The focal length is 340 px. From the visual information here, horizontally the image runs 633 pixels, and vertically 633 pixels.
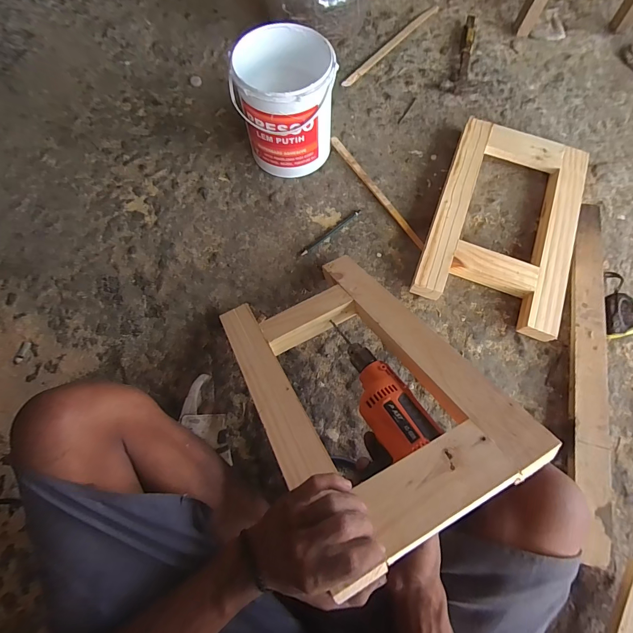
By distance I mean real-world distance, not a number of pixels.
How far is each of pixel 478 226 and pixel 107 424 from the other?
719 millimetres

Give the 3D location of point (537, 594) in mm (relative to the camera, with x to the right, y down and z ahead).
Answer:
(222, 280, 343)

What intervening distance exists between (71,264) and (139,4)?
32.81 inches

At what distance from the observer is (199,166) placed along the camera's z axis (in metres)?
0.758

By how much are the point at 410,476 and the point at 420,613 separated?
13.4 cm

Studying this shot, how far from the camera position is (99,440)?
1.157 ft

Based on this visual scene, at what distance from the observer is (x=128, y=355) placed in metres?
0.608

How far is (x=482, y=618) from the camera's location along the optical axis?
345mm

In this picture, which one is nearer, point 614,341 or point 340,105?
point 614,341

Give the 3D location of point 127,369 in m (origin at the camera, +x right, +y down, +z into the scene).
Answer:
(-0.330, 0.092, 0.595)

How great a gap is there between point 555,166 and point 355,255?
46.0 centimetres

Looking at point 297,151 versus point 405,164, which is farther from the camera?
point 405,164

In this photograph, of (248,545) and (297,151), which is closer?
(248,545)

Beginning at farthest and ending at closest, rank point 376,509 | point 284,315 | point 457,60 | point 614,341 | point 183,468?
point 457,60 > point 614,341 > point 284,315 > point 183,468 > point 376,509

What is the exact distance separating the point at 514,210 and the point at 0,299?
102.3 centimetres

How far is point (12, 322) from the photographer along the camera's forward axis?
0.607 metres

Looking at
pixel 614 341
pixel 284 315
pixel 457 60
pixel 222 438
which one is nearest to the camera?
pixel 222 438

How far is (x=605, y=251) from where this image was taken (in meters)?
0.695

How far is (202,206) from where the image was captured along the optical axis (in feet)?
2.326

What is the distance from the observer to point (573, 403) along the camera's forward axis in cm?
57.2

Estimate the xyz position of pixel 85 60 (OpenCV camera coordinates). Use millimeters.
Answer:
(-591, -657, 873)

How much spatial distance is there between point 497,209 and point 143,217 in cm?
73.5

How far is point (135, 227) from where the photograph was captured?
692 mm
